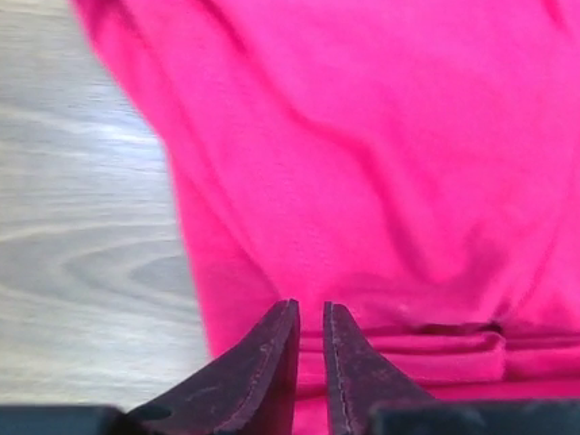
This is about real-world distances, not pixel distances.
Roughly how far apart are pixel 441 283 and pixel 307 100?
0.076 metres

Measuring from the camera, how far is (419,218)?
178mm

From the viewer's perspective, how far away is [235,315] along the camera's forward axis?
193 millimetres

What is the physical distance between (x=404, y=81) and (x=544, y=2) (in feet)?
0.176

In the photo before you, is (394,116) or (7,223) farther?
(7,223)

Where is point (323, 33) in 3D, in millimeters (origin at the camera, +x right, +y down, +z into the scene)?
(11, -59, 173)

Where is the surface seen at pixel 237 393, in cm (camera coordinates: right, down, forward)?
(-0.8, 2.8, 8.3)

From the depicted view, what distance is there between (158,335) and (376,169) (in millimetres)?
101

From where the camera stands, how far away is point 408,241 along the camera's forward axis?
0.179 m

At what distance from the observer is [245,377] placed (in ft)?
0.294

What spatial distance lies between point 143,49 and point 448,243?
0.394ft

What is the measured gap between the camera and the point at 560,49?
0.571ft

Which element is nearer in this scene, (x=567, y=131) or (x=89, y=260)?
(x=567, y=131)

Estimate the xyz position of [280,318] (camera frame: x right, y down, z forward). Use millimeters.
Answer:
(-2, 24, 126)

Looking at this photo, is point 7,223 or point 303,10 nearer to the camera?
point 303,10

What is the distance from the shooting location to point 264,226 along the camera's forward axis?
18.4 centimetres

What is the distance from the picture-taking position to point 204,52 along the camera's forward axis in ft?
0.580

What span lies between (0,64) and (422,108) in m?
0.143

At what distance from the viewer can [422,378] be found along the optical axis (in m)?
0.181

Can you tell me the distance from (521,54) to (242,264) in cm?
11.8

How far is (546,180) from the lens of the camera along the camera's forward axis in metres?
0.176
